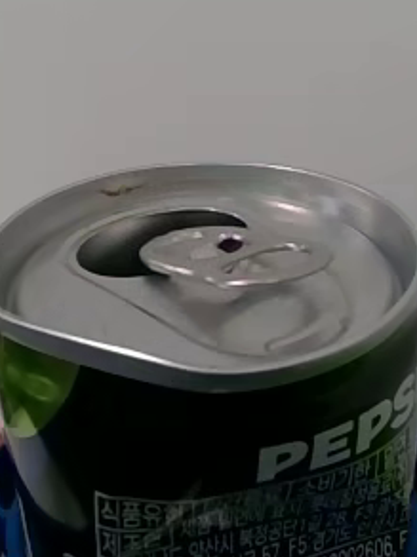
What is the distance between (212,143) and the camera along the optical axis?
26.8cm

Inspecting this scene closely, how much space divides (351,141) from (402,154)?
0.69 inches

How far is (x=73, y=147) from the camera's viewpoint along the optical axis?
0.32 metres

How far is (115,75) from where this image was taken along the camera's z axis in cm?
28.8

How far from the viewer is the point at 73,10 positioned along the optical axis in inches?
11.39

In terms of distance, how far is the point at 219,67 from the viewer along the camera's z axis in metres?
0.25

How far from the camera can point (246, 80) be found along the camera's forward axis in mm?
247

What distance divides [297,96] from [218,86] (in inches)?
1.32

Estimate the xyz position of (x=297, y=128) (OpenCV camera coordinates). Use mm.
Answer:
(29, -49, 241)

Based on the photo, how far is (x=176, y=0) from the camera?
9.92 inches

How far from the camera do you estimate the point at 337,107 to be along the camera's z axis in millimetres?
228

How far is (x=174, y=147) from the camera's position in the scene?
0.925ft

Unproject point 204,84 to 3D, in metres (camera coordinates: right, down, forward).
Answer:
(-0.001, -0.069, 0.259)

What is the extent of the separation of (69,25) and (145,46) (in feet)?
0.14

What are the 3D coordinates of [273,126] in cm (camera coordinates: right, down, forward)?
(2.2, -5.1, 24.7)
